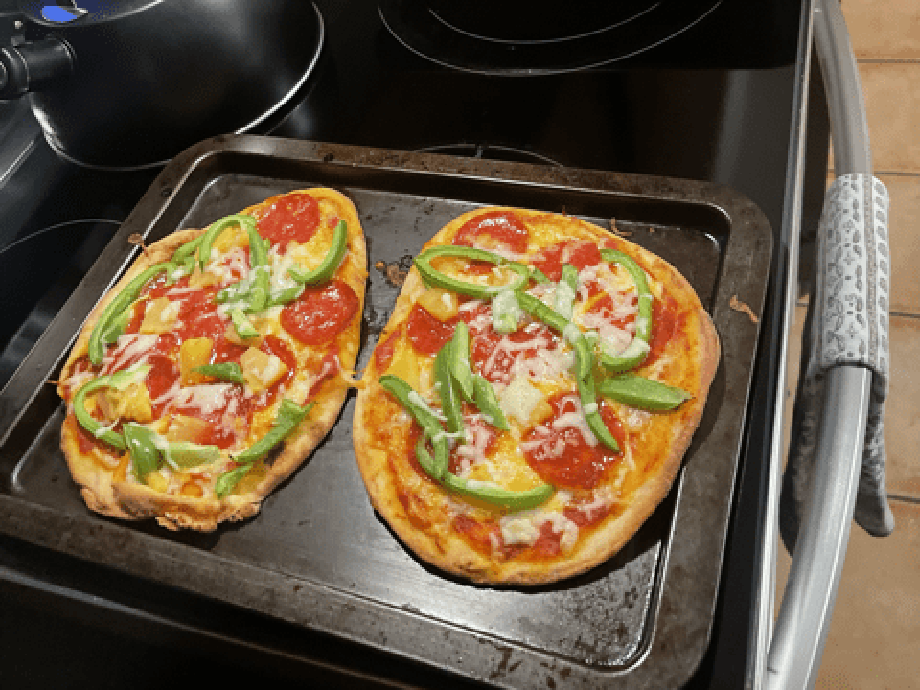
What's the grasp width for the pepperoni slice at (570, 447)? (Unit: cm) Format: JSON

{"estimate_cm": 5.4}

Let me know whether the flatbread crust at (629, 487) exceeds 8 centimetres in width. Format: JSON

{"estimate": true}

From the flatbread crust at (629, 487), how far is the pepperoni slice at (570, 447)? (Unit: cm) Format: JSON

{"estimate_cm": 3.9}

